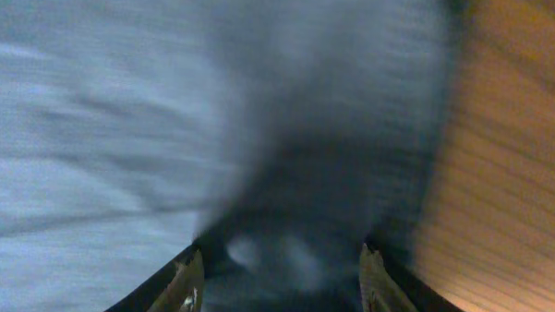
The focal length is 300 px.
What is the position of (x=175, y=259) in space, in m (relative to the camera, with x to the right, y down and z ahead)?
(-0.027, 0.028, 0.080)

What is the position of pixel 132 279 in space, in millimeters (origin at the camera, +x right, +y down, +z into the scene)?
(-53, 45, 109)

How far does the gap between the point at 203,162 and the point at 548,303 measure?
0.374 ft

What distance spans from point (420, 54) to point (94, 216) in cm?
11.9

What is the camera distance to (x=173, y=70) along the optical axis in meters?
0.095

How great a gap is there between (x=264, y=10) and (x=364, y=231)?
0.074m

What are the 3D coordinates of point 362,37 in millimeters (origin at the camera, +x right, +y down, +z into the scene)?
(24, -33, 84)

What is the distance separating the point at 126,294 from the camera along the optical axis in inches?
4.36

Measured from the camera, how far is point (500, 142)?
0.083 metres

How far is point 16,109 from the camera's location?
0.105 m

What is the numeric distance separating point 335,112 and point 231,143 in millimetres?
33

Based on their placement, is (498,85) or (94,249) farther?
(94,249)

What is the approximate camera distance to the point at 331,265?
3.90 inches

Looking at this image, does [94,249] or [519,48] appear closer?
[519,48]

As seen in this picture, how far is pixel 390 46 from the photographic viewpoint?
8.4 cm

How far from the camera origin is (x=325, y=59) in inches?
3.39

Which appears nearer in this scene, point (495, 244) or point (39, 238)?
point (495, 244)

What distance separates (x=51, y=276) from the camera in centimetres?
11.5

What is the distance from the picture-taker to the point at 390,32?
8.3 cm

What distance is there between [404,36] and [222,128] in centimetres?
5.9
